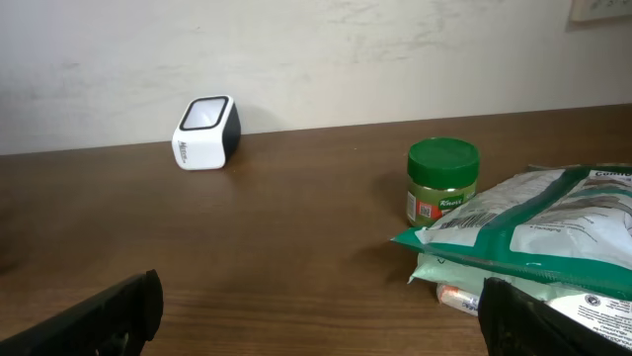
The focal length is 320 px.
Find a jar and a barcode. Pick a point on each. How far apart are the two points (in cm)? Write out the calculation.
Jar: at (444, 158), depth ≈ 30.4 cm
Barcode: at (477, 221), depth ≈ 22.9 cm
Offset in the image plane ≈ 4.9 cm
Depth offset = 30.4 - 22.9 = 7.5 cm
Total distance = sqrt(offset in the image plane^2 + depth offset^2) = sqrt(4.9^2 + 7.5^2) = 9.0 cm
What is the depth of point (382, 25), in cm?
52.5
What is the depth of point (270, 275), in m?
0.321
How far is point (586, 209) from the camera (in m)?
0.196
